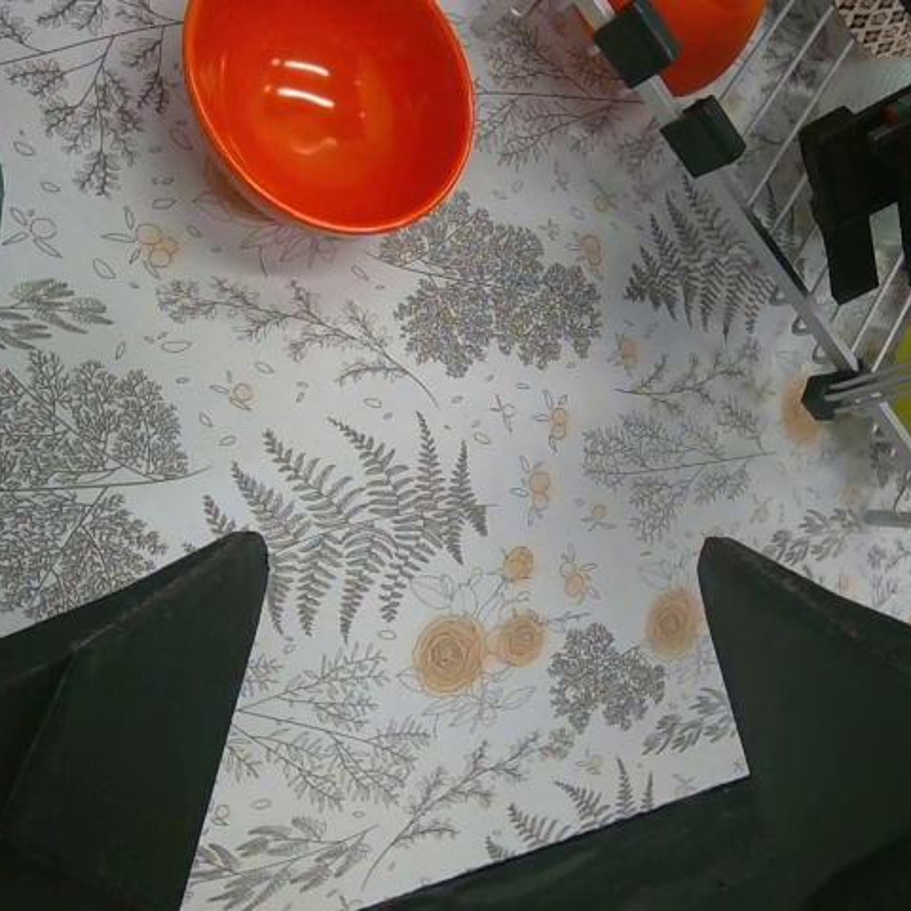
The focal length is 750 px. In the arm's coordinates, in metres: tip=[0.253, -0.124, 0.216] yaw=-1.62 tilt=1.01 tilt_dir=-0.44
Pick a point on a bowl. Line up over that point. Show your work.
Bowl: pixel (333, 103)
Where the gripper would land: (244, 512)
Error right in the picture: about 0.024 m
Error up in the picture: about 0.167 m
Picture right, in the arm's axes = (cos(yaw), sin(yaw)) = (cos(-1.62), sin(-1.62)) = (-0.049, -0.999)
Picture up, in the arm's axes = (-sin(yaw), cos(yaw)) = (0.999, -0.049)
Move = error right * picture right + error up * picture up = 0.024 * (-0.049, -0.999) + 0.167 * (0.999, -0.049) = (0.166, -0.032) m
Target = tip + move = (0.253, -0.124) + (0.166, -0.032) = (0.419, -0.156) m
Length of the move = sqrt(0.166^2 + (-0.032)^2) = 0.169 m
Already lined up (within 0.02 m)? 0.169 >= 0.02, so no
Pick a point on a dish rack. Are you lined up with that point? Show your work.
Dish rack: pixel (855, 384)
Where the gripper would land: (244, 512)
Error right in the picture: about 0.310 m
Error up in the picture: about 0.068 m
Picture right, in the arm's axes = (cos(yaw), sin(yaw)) = (cos(-1.62), sin(-1.62)) = (-0.049, -0.999)
Picture up, in the arm's axes = (-sin(yaw), cos(yaw)) = (0.999, -0.049)
Move = error right * picture right + error up * picture up = 0.310 * (-0.049, -0.999) + 0.068 * (0.999, -0.049) = (0.053, -0.313) m
Target = tip + move = (0.253, -0.124) + (0.053, -0.313) = (0.306, -0.437) m
Length of the move = sqrt(0.053^2 + (-0.313)^2) = 0.317 m
Lined up (within 0.02 m)? 0.317 >= 0.02, so no
